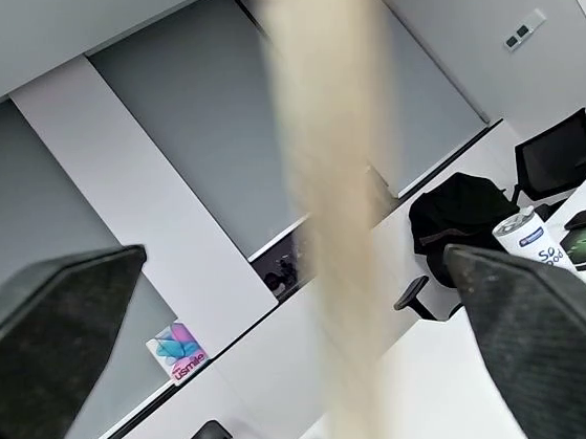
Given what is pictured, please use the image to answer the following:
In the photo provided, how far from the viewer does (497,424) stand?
0.46m

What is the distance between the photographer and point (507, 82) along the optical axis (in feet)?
7.09

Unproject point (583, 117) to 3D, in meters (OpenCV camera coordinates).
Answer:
(1.402, -0.489, 1.586)

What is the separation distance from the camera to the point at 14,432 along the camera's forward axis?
0.05 meters

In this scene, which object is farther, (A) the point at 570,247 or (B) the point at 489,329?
(A) the point at 570,247

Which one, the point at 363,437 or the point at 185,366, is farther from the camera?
the point at 185,366

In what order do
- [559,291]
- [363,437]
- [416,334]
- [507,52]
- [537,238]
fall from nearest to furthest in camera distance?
[559,291]
[363,437]
[537,238]
[416,334]
[507,52]

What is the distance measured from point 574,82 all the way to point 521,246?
184.0 cm

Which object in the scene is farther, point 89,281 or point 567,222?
point 567,222

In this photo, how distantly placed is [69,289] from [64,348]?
0.036ft

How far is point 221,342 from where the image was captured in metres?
1.74

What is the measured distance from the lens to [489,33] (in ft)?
6.85

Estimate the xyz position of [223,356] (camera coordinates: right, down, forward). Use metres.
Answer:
(-0.391, 0.775, 1.737)

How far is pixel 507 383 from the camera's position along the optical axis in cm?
6.5

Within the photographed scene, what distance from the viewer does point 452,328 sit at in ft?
2.57

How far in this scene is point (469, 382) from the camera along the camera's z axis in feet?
1.90

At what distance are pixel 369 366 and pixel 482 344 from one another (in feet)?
0.13

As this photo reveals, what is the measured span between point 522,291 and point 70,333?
0.09m

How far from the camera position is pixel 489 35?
6.873 feet

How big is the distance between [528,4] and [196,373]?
8.976 ft

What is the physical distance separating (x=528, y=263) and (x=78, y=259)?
9.1 cm

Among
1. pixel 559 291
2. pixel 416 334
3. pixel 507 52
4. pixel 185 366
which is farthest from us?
pixel 507 52

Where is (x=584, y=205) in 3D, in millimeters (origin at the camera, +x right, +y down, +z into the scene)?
(807, -36, 897)
